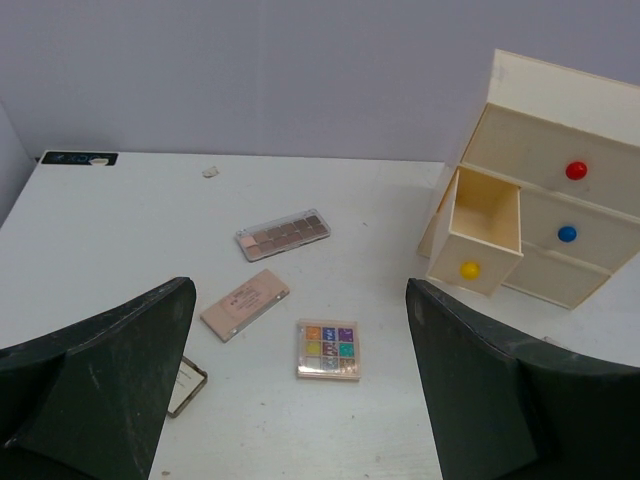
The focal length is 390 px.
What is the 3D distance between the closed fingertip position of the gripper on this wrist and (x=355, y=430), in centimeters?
30.8

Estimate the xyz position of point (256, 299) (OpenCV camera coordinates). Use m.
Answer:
(-0.068, 0.068, 0.479)

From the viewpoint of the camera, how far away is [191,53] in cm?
55.9

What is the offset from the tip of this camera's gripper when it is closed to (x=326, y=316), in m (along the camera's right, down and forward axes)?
(0.023, 0.073, 0.338)

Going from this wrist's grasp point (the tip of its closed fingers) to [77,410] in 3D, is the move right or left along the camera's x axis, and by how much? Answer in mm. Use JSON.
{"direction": "left", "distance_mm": 42}

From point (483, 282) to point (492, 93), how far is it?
0.20 metres

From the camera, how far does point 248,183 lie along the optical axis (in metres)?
0.64

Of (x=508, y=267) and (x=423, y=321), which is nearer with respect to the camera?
(x=423, y=321)

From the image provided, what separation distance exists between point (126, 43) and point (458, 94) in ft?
1.69

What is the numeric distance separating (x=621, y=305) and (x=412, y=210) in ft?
1.07

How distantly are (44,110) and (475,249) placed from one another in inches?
25.24

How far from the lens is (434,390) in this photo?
0.384ft

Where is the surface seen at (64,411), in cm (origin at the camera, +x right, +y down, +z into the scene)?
(-4.8, 3.2, 7.5)

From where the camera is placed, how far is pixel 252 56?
572 millimetres

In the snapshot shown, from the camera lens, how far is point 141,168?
0.63 m

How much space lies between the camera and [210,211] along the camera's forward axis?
0.59 meters

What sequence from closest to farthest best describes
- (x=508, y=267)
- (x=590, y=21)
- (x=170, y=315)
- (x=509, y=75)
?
1. (x=170, y=315)
2. (x=508, y=267)
3. (x=509, y=75)
4. (x=590, y=21)

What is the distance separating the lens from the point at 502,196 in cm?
47.7

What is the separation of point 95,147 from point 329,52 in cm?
41.1

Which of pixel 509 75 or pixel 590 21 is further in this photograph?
pixel 590 21

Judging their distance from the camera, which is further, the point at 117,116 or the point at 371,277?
the point at 117,116

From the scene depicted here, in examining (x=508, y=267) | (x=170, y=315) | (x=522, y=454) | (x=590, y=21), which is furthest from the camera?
(x=590, y=21)

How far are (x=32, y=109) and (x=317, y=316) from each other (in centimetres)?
53.3

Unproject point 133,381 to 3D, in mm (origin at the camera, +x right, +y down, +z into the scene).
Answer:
(-47, 36, 103)

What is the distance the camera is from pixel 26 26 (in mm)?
511

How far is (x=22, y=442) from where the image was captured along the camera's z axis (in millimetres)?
66

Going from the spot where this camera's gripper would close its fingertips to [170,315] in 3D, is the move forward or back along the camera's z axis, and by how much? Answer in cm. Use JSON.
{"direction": "back", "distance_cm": 2.2}
